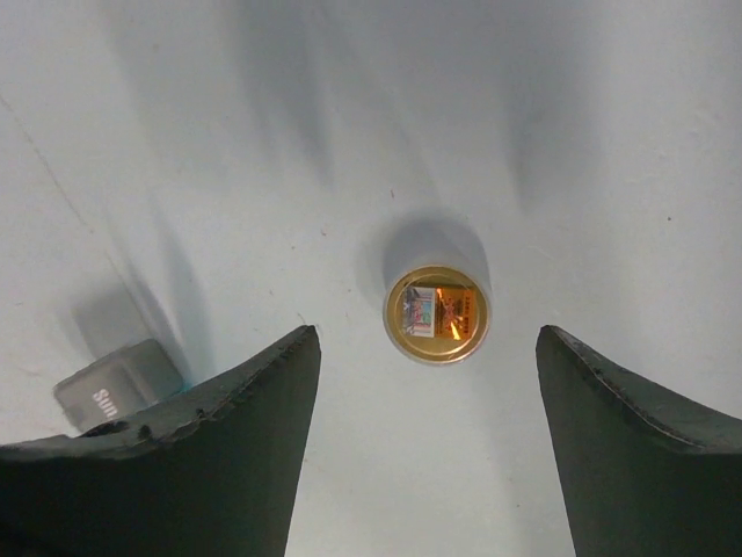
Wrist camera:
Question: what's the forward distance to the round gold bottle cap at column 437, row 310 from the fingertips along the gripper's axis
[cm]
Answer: 2.2 cm.

